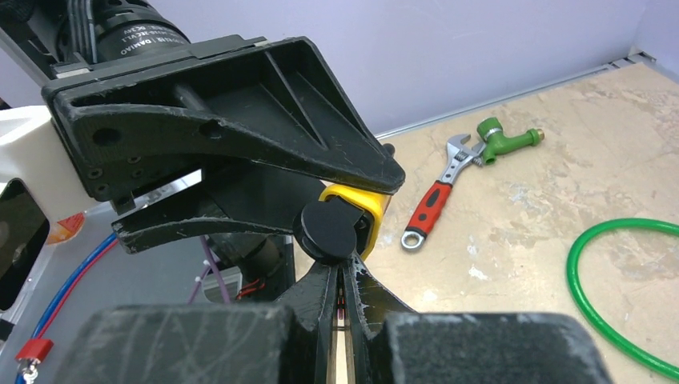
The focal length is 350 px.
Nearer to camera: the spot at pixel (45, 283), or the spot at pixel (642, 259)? The spot at pixel (642, 259), it seems.
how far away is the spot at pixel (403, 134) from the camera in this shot It's roughly 67.7 cm from the lens.
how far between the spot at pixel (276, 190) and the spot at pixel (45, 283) I'd say 70.9 cm.
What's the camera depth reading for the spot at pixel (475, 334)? 3.2 cm from the camera.
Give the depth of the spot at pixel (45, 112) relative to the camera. The spot at pixel (45, 112) sits about 12.6 cm away.
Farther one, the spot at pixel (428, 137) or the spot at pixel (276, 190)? Probably the spot at pixel (428, 137).
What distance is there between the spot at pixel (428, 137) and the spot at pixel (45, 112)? The distance is about 59.8 cm.
